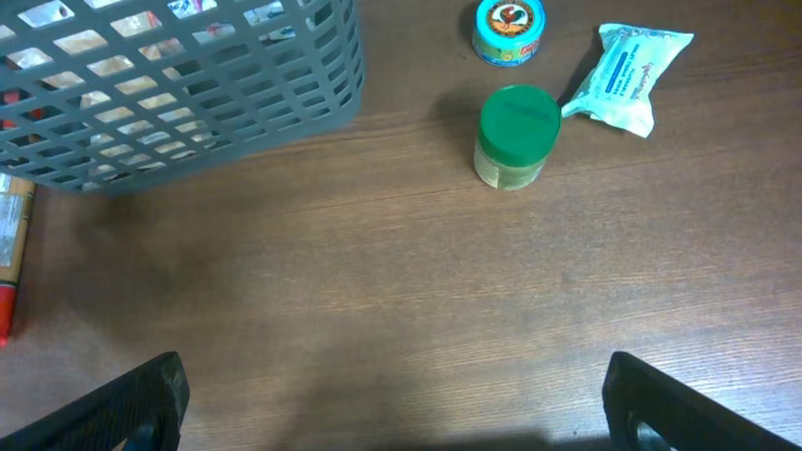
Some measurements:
Query: The white-green packet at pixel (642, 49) is on the left or the right of the end effector? Reply in plain English.
Result: To reach the white-green packet, the hand has to go right.
Query: Am I supposed to move up or down in my camera frame to point at the small round tin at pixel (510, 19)? Reply in plain English.
Result: Seen from the hand camera, aiming at the small round tin calls for a shift up.
Query: If the end effector wanted to touch the green-lidded jar, how should it shift along each of its own axes? In centimeters, please. Reply in plain English.
Result: In gripper coordinates, the offset from the fingertips to the green-lidded jar is 9.9 centimetres to the right, 0.8 centimetres up and 26.8 centimetres forward.
Query: For alignment with the small round tin, is a rightward move of the end effector required?
Result: yes
Query: Along the gripper's forward direction, how far do the fingertips have left to the small round tin? In centimeters, please. Reply in plain English.
Result: Only counting the approach direction, the small round tin is forward of the fingertip plane by 40.6 centimetres.
Query: Tell me the distance between the camera and the white-green packet. In centimeters, please. Reply in plain English.
Result: From the look of it, the white-green packet is 39.8 centimetres from the camera.
